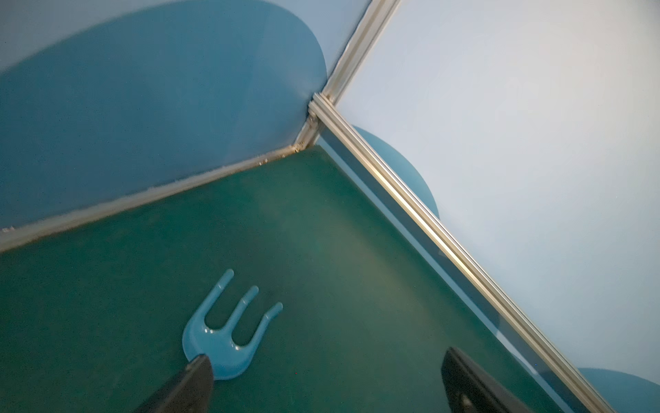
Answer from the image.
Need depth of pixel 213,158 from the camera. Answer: around 35.5 cm
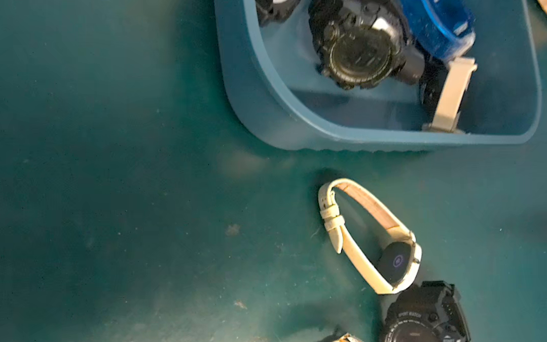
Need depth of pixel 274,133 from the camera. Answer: around 18.0 cm
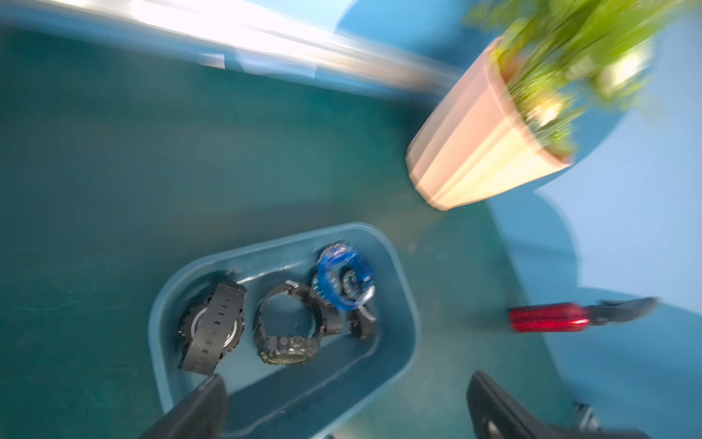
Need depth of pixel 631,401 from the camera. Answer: around 46.0 cm
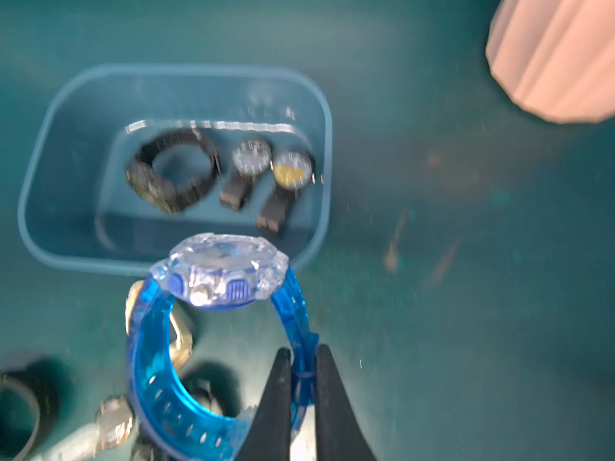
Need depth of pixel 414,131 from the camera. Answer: around 27.9 cm
